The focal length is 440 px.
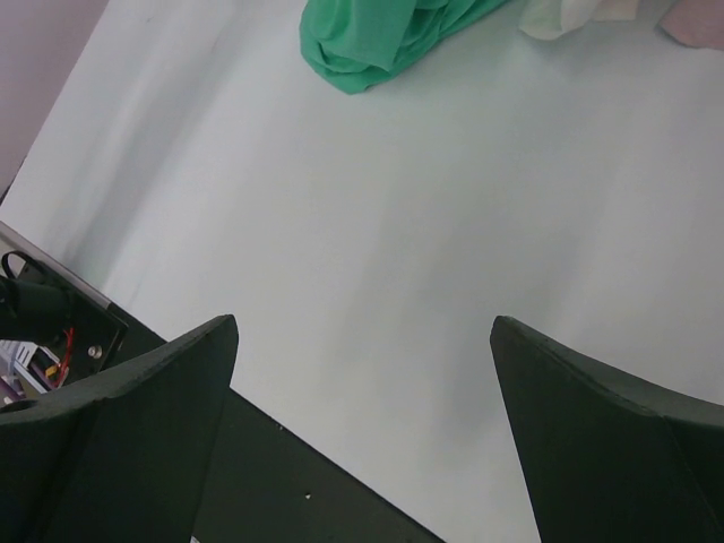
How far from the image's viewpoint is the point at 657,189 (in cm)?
30.4

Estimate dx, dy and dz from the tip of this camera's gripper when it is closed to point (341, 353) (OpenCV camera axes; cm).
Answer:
(-2.0, 4.8, 21.6)

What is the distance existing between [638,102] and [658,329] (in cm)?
16.7

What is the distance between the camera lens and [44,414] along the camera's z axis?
7.0 centimetres

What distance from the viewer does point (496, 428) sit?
0.31 m

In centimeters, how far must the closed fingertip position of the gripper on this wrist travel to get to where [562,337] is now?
21.0

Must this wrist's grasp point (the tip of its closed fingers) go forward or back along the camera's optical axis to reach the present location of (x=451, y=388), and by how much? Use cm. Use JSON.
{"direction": "forward", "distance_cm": 17.6}

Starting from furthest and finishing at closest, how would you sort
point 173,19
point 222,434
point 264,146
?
point 173,19 > point 264,146 > point 222,434

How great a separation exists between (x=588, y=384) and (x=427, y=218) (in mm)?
282

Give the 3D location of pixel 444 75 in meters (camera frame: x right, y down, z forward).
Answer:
(0.068, -0.175, 0.388)

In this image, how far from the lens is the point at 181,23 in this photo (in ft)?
1.78

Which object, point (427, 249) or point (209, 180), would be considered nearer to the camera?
point (427, 249)

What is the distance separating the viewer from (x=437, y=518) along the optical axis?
310 millimetres

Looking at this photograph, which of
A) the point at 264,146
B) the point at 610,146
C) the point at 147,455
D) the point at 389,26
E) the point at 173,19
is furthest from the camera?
the point at 173,19

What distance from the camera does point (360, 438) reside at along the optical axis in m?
0.34

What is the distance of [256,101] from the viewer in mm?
466

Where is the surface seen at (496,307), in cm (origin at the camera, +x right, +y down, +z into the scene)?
(9.5, 2.4, 32.7)

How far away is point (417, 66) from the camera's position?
400 mm

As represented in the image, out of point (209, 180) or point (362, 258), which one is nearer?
point (362, 258)

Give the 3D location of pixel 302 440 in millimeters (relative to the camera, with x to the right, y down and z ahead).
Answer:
(-53, 136, 360)

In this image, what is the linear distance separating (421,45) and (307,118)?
0.13 metres

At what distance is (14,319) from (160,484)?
437mm

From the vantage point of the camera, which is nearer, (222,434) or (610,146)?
(610,146)

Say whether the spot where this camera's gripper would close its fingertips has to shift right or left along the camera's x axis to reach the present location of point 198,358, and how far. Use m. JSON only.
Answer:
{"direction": "left", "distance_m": 0.044}

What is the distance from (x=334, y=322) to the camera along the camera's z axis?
0.37 meters

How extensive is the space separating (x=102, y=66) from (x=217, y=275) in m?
0.38

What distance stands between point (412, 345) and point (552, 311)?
0.10m
